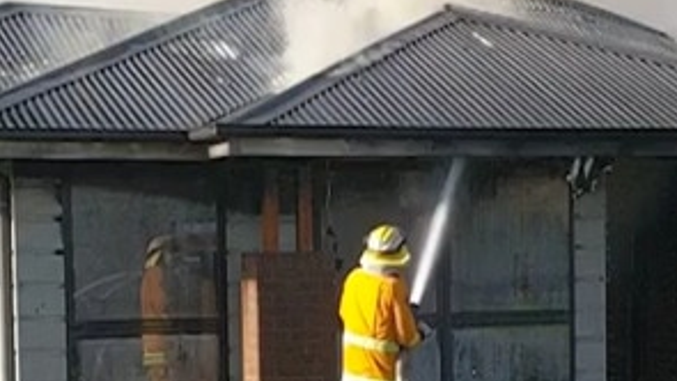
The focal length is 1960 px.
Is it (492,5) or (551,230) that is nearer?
(551,230)

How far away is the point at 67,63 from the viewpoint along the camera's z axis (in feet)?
53.3

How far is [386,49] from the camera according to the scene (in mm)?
15426

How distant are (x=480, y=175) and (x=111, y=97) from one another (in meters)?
2.92

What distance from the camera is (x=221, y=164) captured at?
1507 centimetres

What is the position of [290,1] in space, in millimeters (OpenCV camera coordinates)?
(-438, -1721, 17756)

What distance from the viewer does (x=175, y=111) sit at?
14903mm

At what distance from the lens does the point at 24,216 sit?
14.7 metres

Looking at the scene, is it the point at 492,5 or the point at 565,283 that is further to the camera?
the point at 492,5

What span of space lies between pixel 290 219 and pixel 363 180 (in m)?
0.70

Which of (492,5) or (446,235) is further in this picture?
(492,5)

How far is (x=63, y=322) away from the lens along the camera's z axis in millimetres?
14820

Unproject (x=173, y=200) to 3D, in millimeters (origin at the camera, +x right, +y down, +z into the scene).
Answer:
(-1273, 79, 15116)

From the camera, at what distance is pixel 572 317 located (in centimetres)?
1530

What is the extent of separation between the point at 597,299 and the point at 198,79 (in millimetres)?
3635

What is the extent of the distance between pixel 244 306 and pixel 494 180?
2251 millimetres

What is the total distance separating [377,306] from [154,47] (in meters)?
4.37

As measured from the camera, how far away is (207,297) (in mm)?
15155

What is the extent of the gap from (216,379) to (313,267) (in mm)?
1413

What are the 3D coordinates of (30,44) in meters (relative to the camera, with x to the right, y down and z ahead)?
(-2.81, -1.33, 17.92)

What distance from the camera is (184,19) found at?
678 inches
